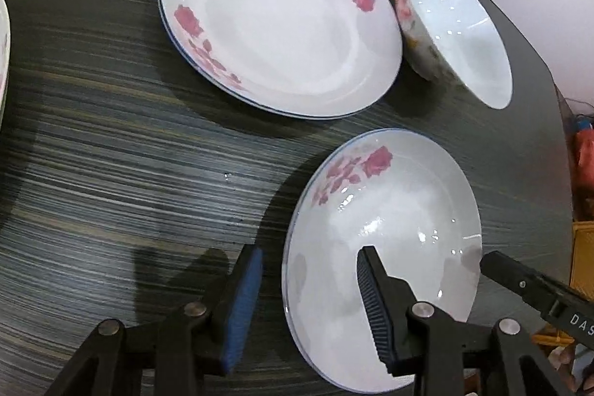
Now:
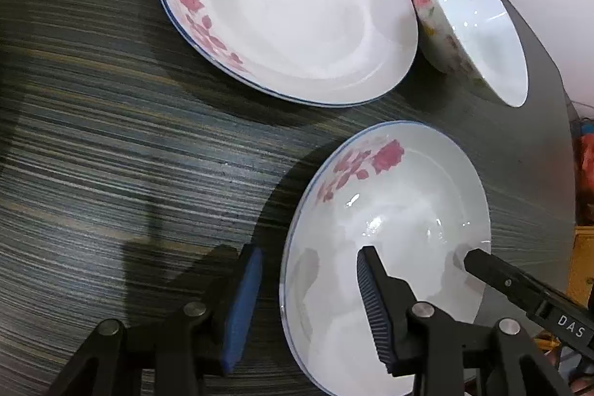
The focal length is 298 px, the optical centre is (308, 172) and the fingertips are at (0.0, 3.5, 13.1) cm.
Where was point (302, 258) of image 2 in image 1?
[302, 256]
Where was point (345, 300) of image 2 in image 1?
[347, 299]
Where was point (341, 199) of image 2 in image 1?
[336, 202]
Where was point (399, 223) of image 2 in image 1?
[392, 224]
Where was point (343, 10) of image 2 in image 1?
[331, 27]
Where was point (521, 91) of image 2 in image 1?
[505, 93]
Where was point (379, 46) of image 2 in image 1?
[365, 60]
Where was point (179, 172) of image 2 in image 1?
[186, 182]
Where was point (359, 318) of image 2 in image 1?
[360, 316]
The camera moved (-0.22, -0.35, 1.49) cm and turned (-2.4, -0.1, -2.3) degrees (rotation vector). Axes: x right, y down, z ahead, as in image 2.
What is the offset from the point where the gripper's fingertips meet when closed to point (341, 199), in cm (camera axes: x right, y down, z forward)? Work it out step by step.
In image 1: (336, 202)
Lens distortion: small
Corrected for the turn = (336, 202) rotated by (2.4, 0.1, 2.3) degrees = (335, 191)
Shift in y = 191 - 199 = -8 px, too small to triangulate
Depth by eye ≈ 16.1 cm
Right of the camera = (x - centre x) * depth / focal length = (341 - 308) * 16.1 / 298 = 1.8 cm
Down from the camera = (y - centre y) * depth / focal length = (199 - 172) * 16.1 / 298 = 1.5 cm
Offset = (right, down, depth) - fingertips = (1.8, 1.5, 16.1) - (0.0, 3.5, 13.1) = (1.8, -2.0, 3.0) cm
Between the fingers? no
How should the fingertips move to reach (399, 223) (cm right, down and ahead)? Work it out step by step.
In image 1: (392, 224)
Lens distortion: small
Corrected for the turn = (392, 224) rotated by (2.4, 0.1, 2.3) degrees = (390, 215)
Shift in x = 390 - 399 = -9 px, too small to triangulate
Depth by eye ≈ 18.3 cm
Right of the camera ≈ 5.9 cm
Down from the camera ≈ 3.3 cm
Offset = (right, down, depth) - fingertips = (5.9, 3.3, 18.3) - (0.0, 3.5, 13.1) = (5.9, -0.2, 5.2) cm
Between the fingers? no
